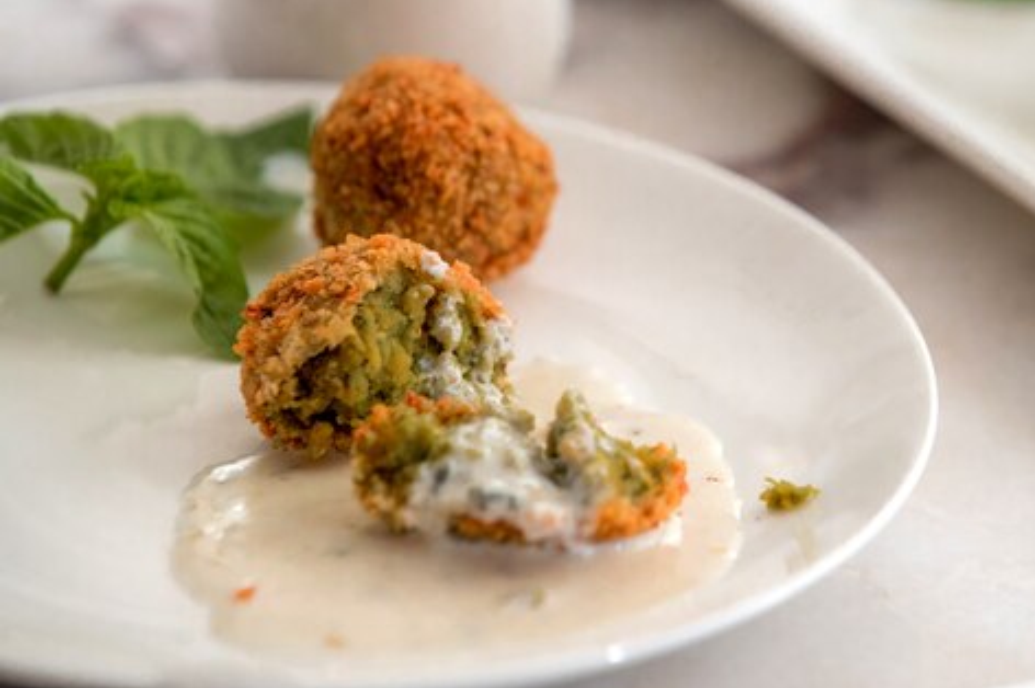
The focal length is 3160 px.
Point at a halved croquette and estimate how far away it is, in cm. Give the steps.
Position in the image: (512, 476)
Edge pixels: (354, 459), (683, 494)
Apparent size = sqrt((683 - 354)**2 + (494 - 459)**2) = 331 px
Real size ~ 4.9 cm
Depth = focal length * real size / apparent size = 3160 * 4.9 / 331 = 46.8 cm
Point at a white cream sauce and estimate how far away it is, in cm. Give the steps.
Position in the image: (437, 581)
Edge pixels: (178, 577), (735, 524)
Apparent size = sqrt((735 - 178)**2 + (577 - 524)**2) = 560 px
Real size ~ 8.2 cm
Depth = focal length * real size / apparent size = 3160 * 8.2 / 560 = 46.3 cm
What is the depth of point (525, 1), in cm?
62.0
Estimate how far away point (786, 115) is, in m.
0.650
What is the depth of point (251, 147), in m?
0.570
